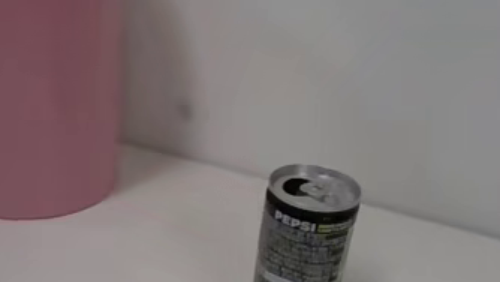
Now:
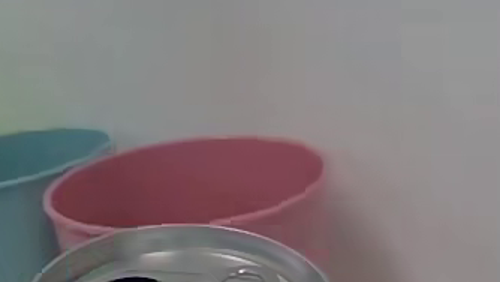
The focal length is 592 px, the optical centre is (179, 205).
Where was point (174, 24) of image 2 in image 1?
out of view
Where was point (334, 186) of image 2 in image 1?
out of view
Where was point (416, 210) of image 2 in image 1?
out of view
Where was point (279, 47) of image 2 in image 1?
out of view
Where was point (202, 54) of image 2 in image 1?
out of view
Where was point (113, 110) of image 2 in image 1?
out of view
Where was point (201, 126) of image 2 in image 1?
out of view
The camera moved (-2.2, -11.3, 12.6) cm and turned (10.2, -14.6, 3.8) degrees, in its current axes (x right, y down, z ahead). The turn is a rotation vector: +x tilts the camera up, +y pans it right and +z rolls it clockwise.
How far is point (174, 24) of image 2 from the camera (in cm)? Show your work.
Same point in image 1: out of view, so can't triangulate
Depth: about 44.0 cm
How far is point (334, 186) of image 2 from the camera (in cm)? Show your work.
Same point in image 1: out of view, so can't triangulate
Depth: about 41.1 cm
